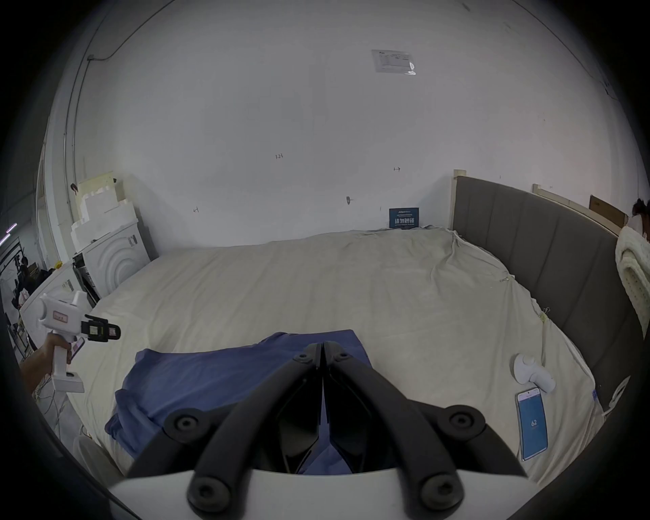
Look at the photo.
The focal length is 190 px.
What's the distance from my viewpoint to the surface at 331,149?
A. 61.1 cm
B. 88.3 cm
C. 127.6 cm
B
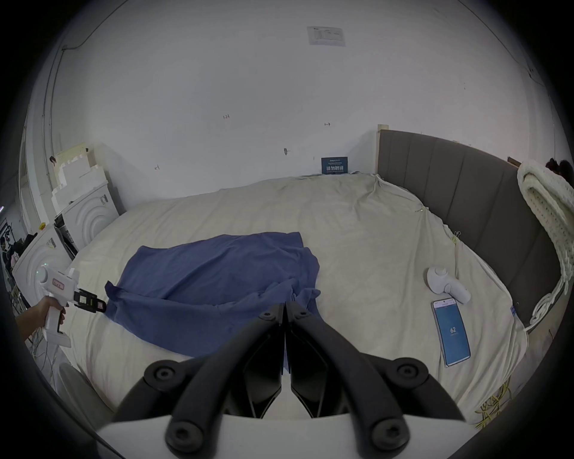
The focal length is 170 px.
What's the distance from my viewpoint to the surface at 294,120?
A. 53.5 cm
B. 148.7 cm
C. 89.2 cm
C
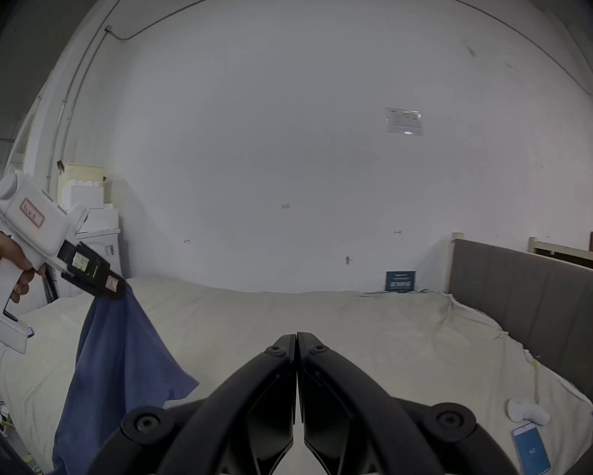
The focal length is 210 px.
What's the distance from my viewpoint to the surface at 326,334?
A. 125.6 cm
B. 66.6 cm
B
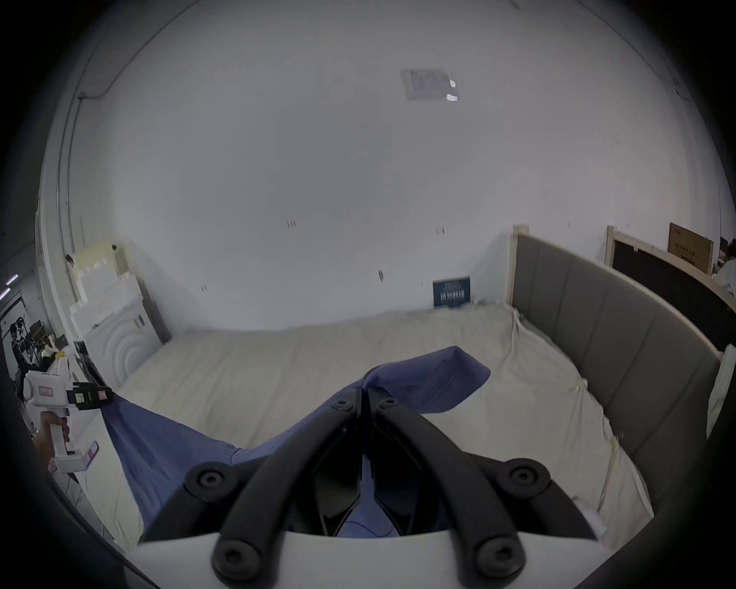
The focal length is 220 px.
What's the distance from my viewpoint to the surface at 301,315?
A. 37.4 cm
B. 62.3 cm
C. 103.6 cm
C
